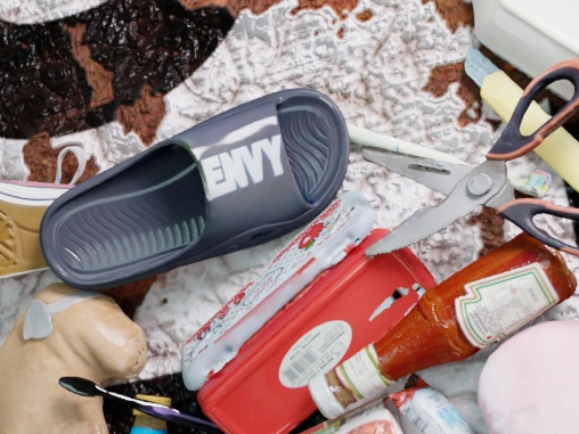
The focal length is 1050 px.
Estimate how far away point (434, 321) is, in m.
0.732
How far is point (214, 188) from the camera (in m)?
0.776
